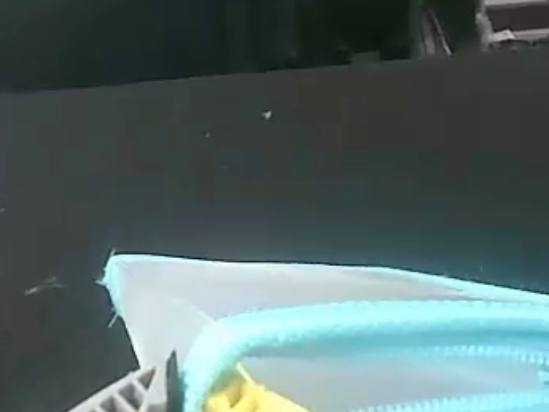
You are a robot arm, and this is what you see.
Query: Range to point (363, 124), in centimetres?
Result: 47.3
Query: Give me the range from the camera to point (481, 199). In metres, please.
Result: 0.412
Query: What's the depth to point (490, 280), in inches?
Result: 14.5
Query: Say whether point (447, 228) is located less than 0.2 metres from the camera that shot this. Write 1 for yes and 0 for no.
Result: 0
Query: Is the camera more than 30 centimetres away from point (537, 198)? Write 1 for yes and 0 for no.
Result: 1
